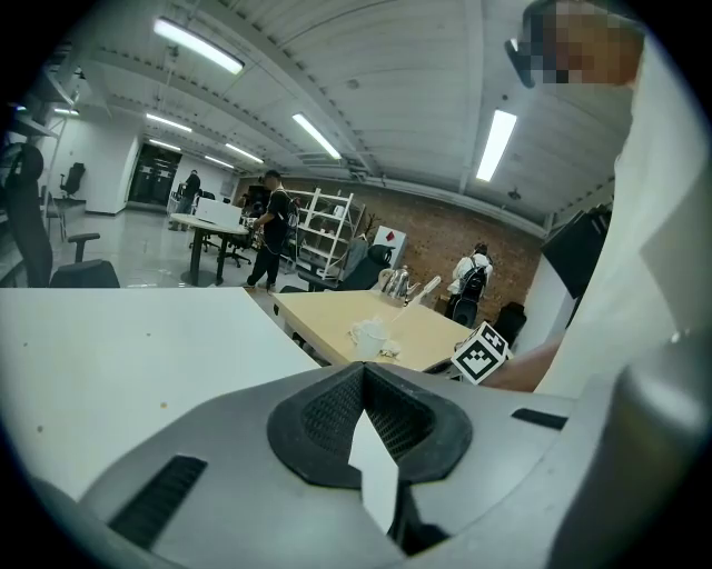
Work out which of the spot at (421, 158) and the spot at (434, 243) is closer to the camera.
spot at (421, 158)

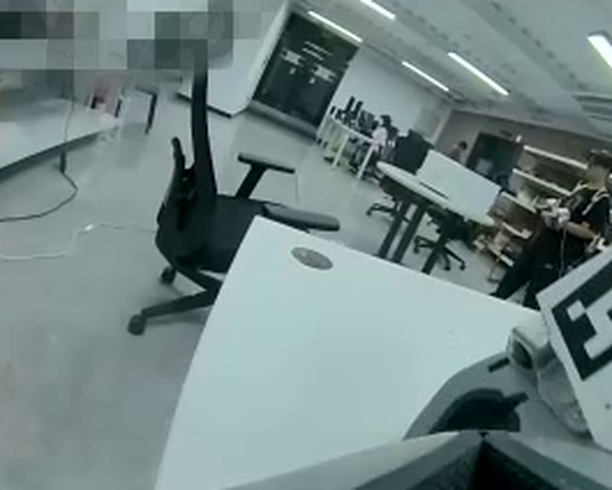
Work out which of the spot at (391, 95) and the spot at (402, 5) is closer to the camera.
spot at (402, 5)

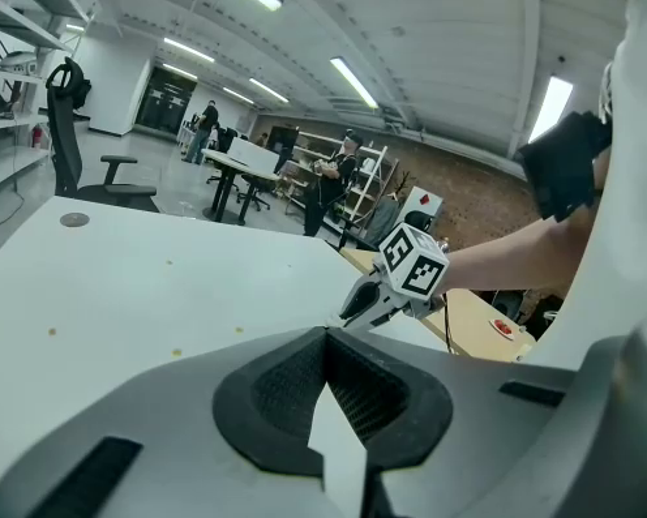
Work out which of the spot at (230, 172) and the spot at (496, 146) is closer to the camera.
spot at (230, 172)

